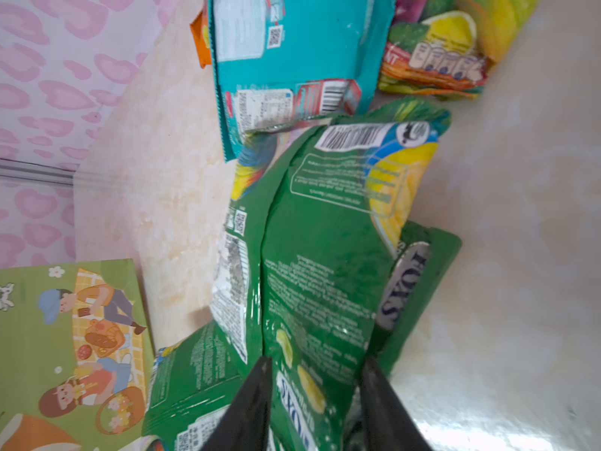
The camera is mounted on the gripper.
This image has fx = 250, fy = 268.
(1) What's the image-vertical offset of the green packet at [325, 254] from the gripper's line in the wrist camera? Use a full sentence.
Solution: Relative to where the jaws point in the wrist view, the green packet at [325, 254] is 0.040 m up.
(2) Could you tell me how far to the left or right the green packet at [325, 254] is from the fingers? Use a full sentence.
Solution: The lateral move that lines the hand up with the green packet at [325, 254] is 0.005 m to the right.
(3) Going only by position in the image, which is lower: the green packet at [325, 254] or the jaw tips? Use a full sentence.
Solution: The jaw tips are lower in the image.
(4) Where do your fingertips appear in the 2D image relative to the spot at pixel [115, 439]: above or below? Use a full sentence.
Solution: The fingertips appear above the spot at pixel [115, 439] in the 2D image.
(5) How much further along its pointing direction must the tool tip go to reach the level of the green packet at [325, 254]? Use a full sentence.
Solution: Looking down the gripper's axis, the fingertips are behind the green packet at [325, 254] by 0.013 m.
